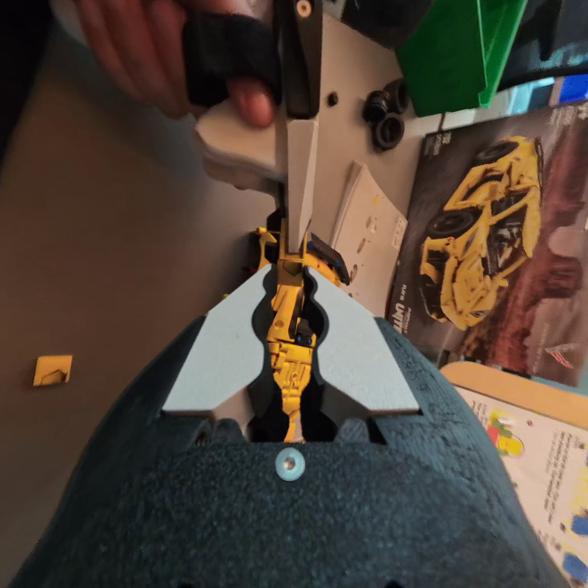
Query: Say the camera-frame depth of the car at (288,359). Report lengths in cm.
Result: 22.0
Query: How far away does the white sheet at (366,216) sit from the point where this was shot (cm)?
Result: 37.2
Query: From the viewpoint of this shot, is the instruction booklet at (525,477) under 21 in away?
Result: yes
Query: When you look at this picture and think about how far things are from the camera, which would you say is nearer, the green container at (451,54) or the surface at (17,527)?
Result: surface at (17,527)
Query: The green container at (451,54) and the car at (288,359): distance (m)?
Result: 0.438
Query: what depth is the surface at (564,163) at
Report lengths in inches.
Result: 13.2
